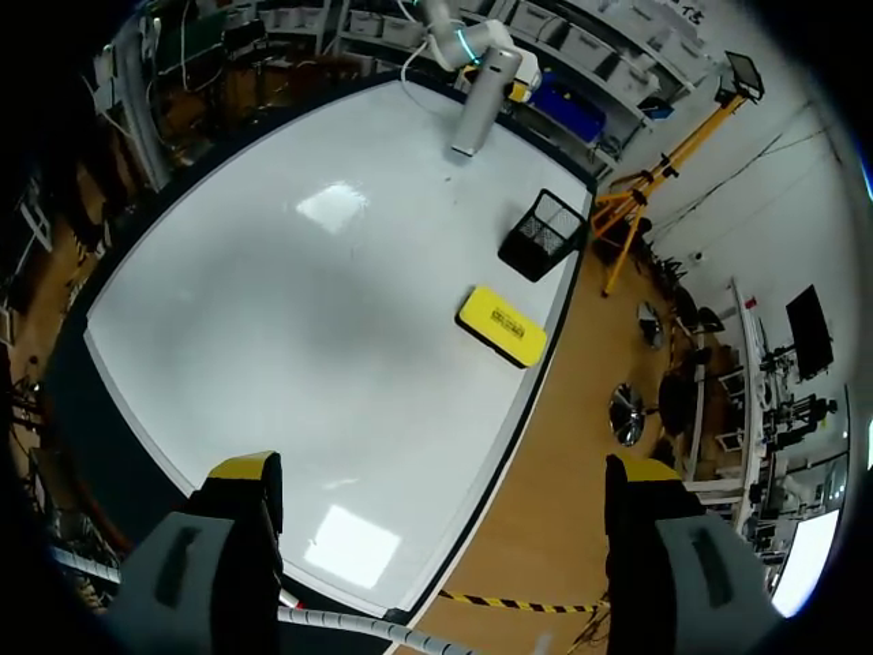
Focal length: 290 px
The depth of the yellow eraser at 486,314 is 33 centimeters.
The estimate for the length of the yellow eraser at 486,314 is 11 centimeters.
